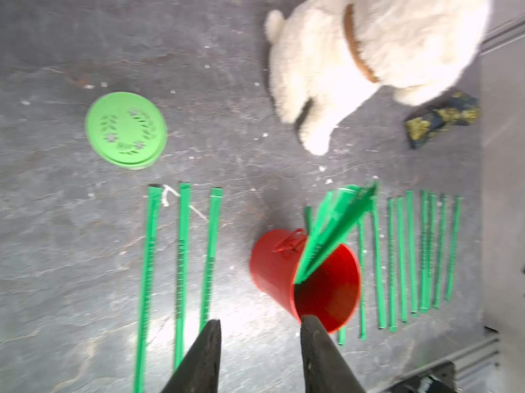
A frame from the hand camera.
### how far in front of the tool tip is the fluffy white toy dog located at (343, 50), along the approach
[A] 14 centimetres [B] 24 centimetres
B

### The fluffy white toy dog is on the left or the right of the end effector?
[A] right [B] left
A

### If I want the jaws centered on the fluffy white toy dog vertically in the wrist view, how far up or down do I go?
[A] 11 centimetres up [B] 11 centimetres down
A

